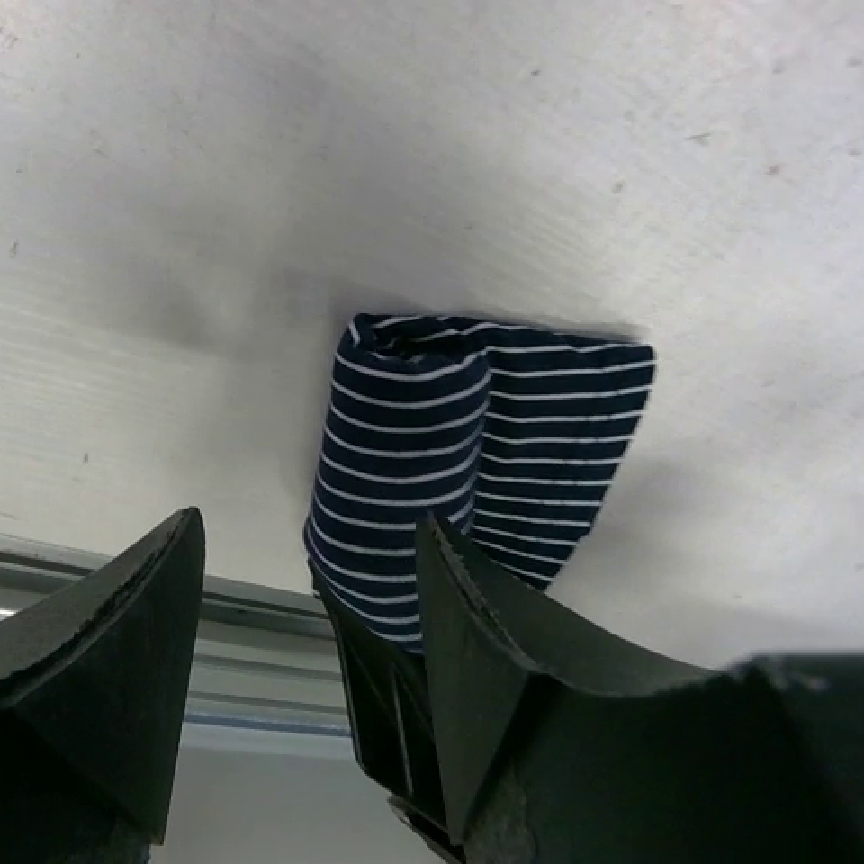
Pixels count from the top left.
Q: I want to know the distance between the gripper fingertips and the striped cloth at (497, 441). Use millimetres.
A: 84 millimetres
